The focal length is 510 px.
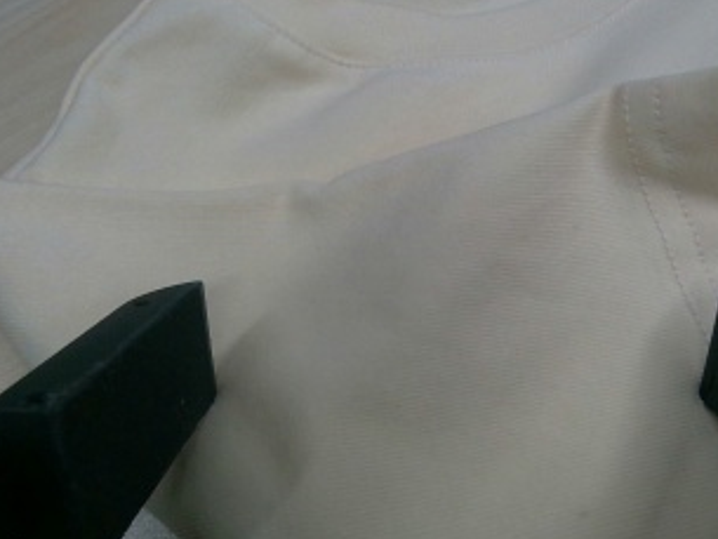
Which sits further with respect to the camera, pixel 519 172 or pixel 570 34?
pixel 570 34

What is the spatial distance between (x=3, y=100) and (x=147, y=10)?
0.049 m

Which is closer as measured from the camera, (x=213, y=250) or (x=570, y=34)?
(x=213, y=250)

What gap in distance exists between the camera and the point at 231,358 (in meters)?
0.094

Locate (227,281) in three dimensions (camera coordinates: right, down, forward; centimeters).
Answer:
(-2.5, 0.2, 10.0)

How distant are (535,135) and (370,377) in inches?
2.18

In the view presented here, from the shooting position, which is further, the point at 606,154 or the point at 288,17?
the point at 288,17

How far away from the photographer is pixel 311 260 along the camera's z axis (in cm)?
9.9

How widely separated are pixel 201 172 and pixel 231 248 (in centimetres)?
3.4

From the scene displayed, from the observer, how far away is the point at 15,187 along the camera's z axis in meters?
0.104

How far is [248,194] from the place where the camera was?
10.6cm

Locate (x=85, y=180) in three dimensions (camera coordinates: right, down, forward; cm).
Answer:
(-6.2, -2.1, 12.3)

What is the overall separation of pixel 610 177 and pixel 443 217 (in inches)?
1.29

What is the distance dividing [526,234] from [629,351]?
27 mm

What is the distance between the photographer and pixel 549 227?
9.0cm

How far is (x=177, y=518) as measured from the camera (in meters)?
0.084

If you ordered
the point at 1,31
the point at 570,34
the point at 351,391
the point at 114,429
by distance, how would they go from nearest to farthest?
the point at 114,429
the point at 351,391
the point at 570,34
the point at 1,31

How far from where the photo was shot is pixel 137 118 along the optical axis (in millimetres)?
129

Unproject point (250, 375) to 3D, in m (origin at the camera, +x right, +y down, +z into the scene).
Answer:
(-0.019, 0.018, 0.092)

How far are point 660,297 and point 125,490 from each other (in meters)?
0.088

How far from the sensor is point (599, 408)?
0.261 ft

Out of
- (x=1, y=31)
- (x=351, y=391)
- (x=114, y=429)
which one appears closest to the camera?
(x=114, y=429)

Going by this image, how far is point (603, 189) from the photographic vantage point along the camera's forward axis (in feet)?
0.300
